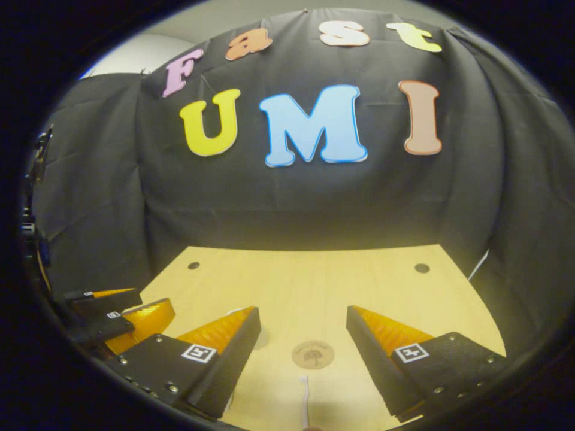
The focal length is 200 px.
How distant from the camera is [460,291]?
0.33 metres

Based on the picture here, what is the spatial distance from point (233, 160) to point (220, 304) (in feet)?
1.86

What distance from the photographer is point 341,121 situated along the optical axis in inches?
20.77

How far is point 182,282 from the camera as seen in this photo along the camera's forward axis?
0.60 metres

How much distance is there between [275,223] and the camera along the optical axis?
76.3cm

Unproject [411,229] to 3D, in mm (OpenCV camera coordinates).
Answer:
(455, 48, 622)

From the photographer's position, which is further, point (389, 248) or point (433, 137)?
point (389, 248)

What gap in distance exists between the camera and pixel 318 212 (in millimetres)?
691

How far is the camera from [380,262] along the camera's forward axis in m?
0.58

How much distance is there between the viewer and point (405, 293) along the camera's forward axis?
41.1 cm

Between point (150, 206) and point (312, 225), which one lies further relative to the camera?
point (150, 206)

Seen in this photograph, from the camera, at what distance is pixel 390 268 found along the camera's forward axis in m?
0.54

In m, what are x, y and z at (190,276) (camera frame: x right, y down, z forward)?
(-0.367, 0.246, 0.637)

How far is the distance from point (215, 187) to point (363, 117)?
0.62 m

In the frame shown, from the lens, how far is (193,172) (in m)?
0.78

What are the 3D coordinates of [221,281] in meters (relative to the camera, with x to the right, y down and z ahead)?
(-0.223, 0.243, 0.598)

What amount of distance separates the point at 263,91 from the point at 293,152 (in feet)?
0.94

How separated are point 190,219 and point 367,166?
2.692 feet

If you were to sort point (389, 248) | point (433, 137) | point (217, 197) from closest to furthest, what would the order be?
point (433, 137) < point (389, 248) < point (217, 197)

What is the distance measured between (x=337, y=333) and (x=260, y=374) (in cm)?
19.4

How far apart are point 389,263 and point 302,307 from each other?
12.90 inches

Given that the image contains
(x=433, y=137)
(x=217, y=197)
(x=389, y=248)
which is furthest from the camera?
(x=217, y=197)

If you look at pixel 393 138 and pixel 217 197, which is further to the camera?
pixel 217 197
